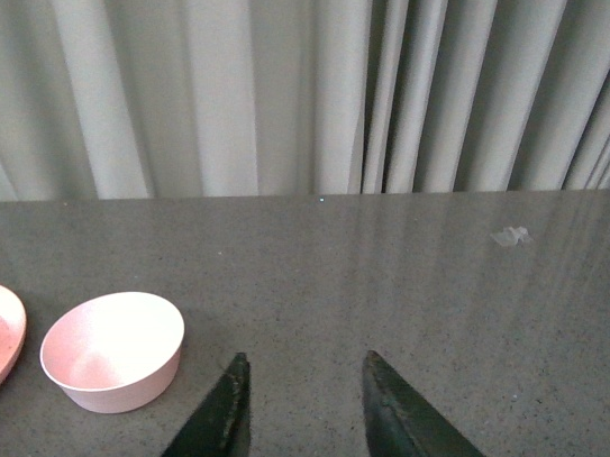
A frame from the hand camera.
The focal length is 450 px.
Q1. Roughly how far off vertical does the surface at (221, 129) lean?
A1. 6 degrees

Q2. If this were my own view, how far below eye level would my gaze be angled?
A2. 28 degrees

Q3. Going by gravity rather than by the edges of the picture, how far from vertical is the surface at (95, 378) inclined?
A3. 87 degrees

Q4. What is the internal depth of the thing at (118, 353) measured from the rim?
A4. 1.6 inches

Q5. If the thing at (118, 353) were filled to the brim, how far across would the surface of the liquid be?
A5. 4.5 inches

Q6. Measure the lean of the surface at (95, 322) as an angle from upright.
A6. 25 degrees

